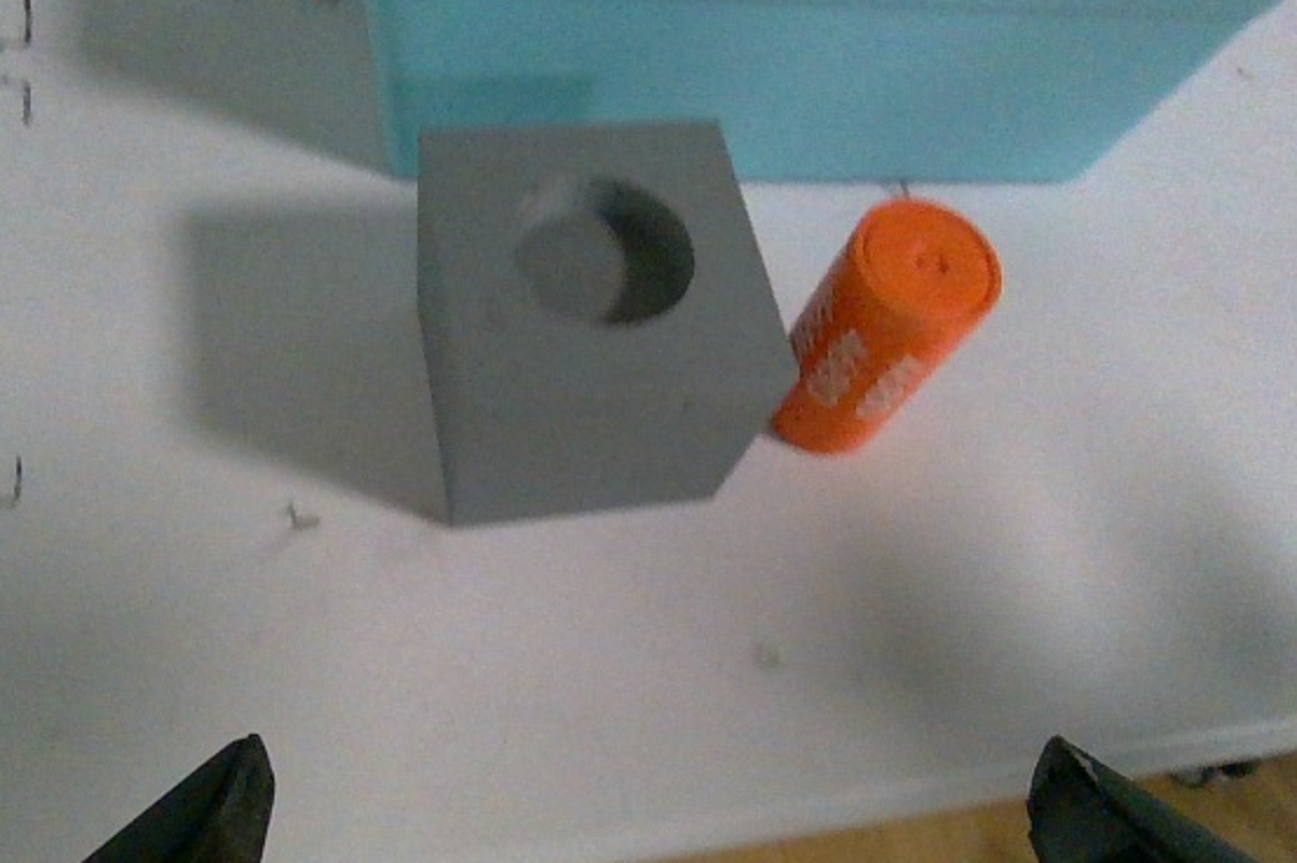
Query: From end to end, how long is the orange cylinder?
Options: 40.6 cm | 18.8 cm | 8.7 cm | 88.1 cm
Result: 8.7 cm
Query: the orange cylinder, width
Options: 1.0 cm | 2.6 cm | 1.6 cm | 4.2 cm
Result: 4.2 cm
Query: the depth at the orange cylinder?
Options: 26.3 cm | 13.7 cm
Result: 26.3 cm
